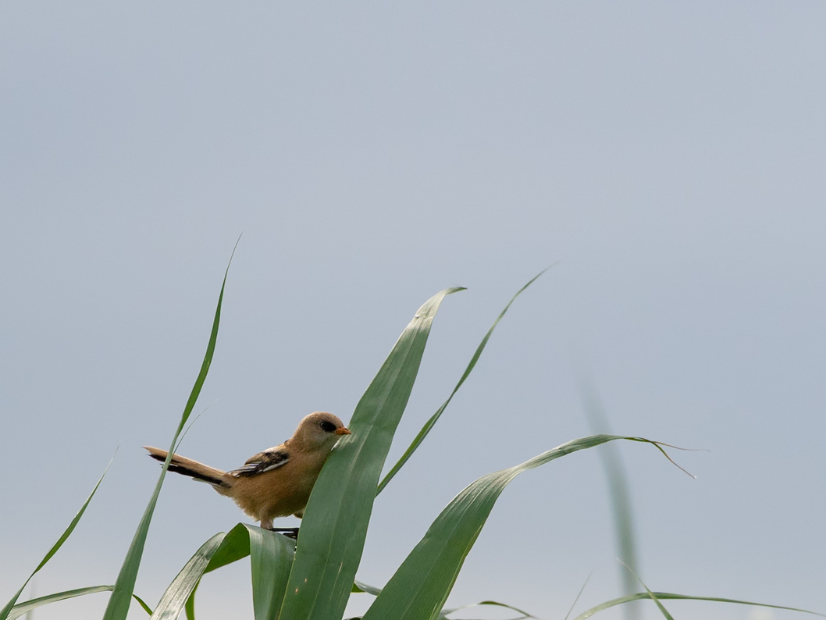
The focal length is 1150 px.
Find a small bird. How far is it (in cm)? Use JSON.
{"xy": [272, 469], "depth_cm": 92.5}
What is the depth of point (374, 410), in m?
0.758
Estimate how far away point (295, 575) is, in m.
0.701
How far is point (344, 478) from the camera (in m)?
0.735
